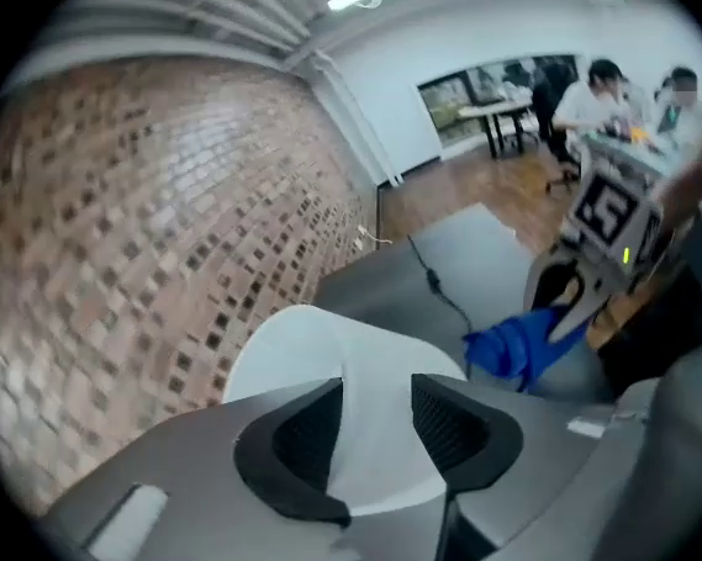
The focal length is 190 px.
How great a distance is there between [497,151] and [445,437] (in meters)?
3.521

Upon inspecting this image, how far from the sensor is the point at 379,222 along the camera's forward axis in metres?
2.498

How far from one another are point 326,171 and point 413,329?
1.722 m

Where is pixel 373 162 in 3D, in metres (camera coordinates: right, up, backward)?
(0.347, 2.039, -2.873)

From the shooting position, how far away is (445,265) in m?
0.531

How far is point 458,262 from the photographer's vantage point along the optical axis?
51.0 centimetres

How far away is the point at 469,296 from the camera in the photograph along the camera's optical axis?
42.6cm

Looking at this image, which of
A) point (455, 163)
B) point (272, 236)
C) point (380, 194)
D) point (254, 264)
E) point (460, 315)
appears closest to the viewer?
point (460, 315)

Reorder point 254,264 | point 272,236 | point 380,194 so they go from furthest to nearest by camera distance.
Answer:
1. point 380,194
2. point 272,236
3. point 254,264

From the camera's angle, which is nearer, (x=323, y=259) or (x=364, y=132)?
(x=323, y=259)

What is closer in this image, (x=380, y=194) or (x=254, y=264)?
(x=254, y=264)

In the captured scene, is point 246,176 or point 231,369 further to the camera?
point 246,176

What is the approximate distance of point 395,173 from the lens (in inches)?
114.63

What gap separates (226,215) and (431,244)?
2.737ft

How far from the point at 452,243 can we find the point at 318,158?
1.615 m

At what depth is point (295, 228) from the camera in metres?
1.056

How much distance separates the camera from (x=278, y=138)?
45.40 inches

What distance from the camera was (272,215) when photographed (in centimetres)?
93.0

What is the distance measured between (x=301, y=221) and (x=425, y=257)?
814mm

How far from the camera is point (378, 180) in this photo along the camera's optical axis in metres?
3.112

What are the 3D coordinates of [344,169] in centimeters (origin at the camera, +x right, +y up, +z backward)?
(-9.6, 136.5, -210.3)

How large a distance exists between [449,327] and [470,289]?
123 millimetres

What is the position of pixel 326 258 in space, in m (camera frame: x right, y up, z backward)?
(-0.163, 0.146, -1.223)
